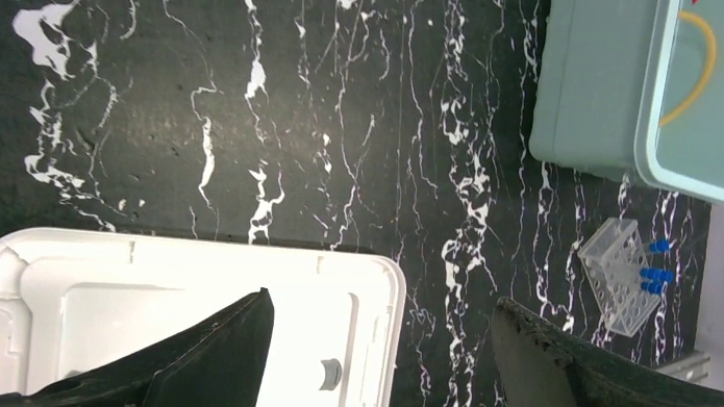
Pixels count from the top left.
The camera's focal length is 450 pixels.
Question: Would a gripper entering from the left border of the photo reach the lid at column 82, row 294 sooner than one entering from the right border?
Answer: Yes

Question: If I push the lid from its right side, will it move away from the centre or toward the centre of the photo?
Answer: Away from the centre

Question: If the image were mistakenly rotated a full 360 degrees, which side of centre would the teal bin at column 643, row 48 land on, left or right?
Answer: Right

